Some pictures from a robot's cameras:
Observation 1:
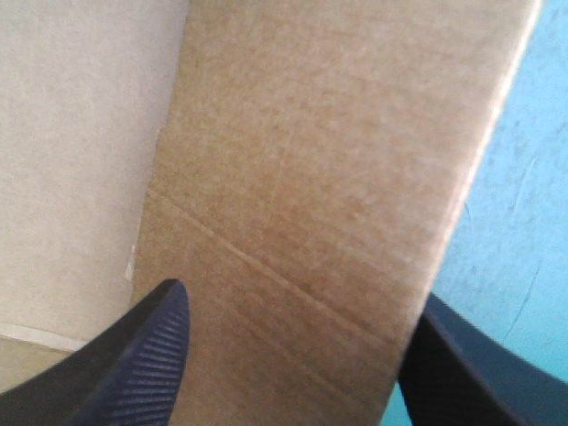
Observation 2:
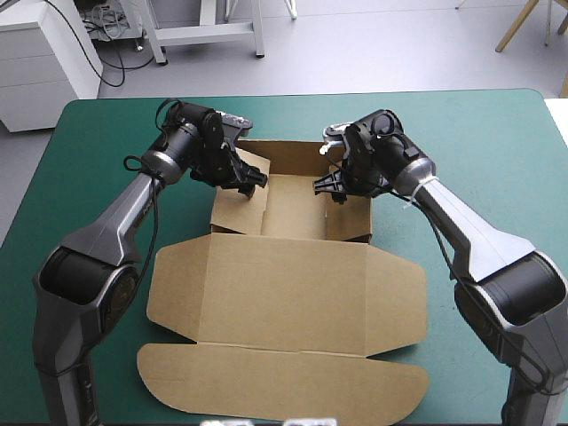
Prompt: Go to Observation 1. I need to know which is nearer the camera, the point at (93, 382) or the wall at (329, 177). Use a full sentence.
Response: Of the point at (93, 382) and the wall at (329, 177), nearest the camera position is the point at (93, 382).

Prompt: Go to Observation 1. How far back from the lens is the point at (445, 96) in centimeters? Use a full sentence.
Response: The estimated depth of the point at (445, 96) from the camera is 8.9 centimetres.

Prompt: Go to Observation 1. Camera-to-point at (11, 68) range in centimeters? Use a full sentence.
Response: The distance from the camera to the point at (11, 68) comes out to 18.6 centimetres.

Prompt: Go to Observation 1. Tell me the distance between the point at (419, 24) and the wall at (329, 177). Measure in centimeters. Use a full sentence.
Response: The vector from the point at (419, 24) to the wall at (329, 177) has a length of 3.8 centimetres.

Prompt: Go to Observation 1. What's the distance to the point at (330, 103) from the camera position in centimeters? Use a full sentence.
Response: The range from the camera to the point at (330, 103) is 10.7 centimetres.

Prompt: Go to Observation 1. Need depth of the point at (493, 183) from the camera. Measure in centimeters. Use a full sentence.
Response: The point at (493, 183) lies at roughly 21.2 centimetres from the camera.

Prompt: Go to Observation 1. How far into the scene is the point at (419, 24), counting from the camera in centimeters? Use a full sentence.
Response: The photo places the point at (419, 24) at a depth of 9.1 centimetres.

